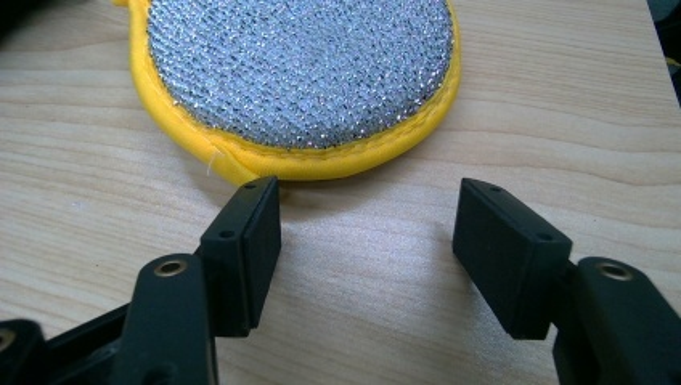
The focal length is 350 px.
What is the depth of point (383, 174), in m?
0.12
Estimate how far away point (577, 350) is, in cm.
6.2
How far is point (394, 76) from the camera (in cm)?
11.4
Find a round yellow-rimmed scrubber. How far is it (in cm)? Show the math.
Position in the image: (296, 89)
Edges: (138, 92), (455, 92)
Size in pixels = 455 - 138 = 317 px
Real size ≈ 10.6 cm
Depth = focal length × real size / size in pixels = 350 × 10.6 / 317 = 11.7 cm
